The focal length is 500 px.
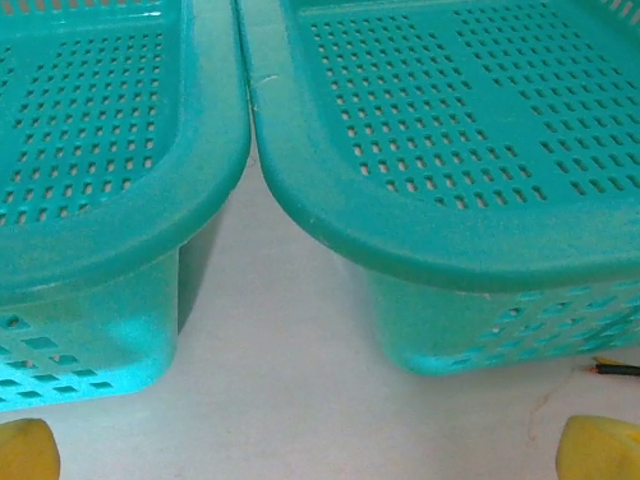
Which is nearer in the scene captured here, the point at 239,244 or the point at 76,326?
the point at 76,326

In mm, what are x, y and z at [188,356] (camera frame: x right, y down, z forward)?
(-47, 41, 174)

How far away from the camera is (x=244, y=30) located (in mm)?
112

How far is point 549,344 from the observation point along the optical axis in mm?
150

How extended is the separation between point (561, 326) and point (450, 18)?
0.27 metres

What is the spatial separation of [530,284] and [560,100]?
243 mm

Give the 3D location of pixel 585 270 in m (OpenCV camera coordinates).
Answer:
(0.035, 0.004, 0.068)

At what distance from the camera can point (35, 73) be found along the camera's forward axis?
29.8cm

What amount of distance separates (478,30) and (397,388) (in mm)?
257

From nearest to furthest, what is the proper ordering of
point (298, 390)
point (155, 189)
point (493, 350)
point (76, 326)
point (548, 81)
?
point (155, 189)
point (76, 326)
point (493, 350)
point (298, 390)
point (548, 81)

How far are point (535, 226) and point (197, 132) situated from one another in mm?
55

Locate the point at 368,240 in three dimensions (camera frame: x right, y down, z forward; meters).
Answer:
(0.007, 0.000, 0.069)

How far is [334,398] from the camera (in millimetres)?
164

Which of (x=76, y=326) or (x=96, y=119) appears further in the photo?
(x=96, y=119)

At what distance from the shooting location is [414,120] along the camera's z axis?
262 millimetres

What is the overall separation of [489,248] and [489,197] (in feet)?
0.54

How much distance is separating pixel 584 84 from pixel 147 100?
24.2cm

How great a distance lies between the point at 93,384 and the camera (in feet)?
0.47

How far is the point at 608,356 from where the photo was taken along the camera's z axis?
17.4cm

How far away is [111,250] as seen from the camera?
6.9 centimetres

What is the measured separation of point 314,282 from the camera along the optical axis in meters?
0.20

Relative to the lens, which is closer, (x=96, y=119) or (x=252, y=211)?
(x=252, y=211)

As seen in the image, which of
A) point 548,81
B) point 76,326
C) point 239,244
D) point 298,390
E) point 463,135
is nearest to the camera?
point 76,326
